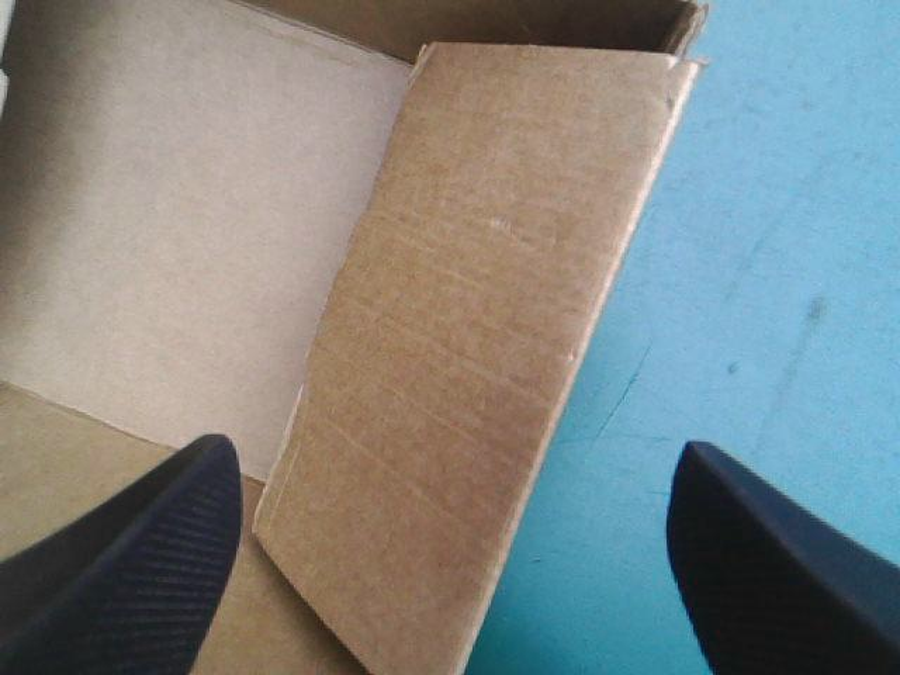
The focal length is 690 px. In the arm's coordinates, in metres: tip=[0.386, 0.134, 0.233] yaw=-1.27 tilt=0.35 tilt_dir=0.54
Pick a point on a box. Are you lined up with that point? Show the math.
Box: pixel (194, 146)
Where the gripper would land: (482, 379)
Error right in the picture ≈ -0.117 m
Error up in the picture ≈ 0.090 m
Picture right, in the arm's axes = (cos(yaw), sin(yaw)) = (cos(-1.27), sin(-1.27)) = (0.296, -0.955)
Picture up, in the arm's axes = (-sin(yaw), cos(yaw)) = (0.955, 0.296)
Move = error right × picture right + error up × picture up = -0.117 × (0.296, -0.955) + 0.090 × (0.955, 0.296) = (0.051, 0.138) m
Target = tip + move = (0.386, 0.134) + (0.051, 0.138) = (0.437, 0.272) m
Length of the move = √(0.051² + 0.138²) = 0.147 m
Lined up (within 0.02 m)? 0.147 ≥ 0.02, so no
